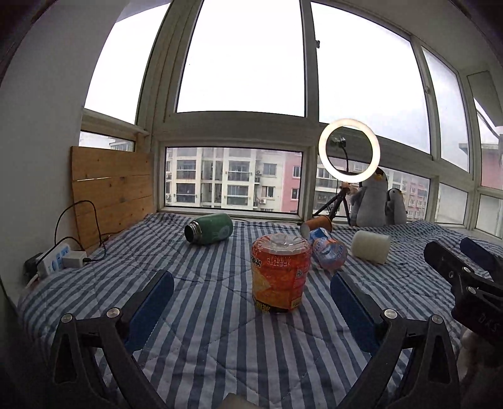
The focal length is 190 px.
**Question:** Could a parallel gripper set to 5.6 cm close around the green flask? (Y/N)
**Answer:** N

**Question:** What's your best estimate of how long the green flask is?
**Answer:** 13.5 cm

**Question:** camera to the striped quilt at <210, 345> distance pls
**Answer:** 18.3 cm

**Question:** How far does the green flask at <208, 229> sit from the striped quilt at <210, 345>?
**Answer:** 32.7 cm

**Question:** Estimate how far from the lens the wooden board at <119, 189> is.
**Answer:** 54.9 cm

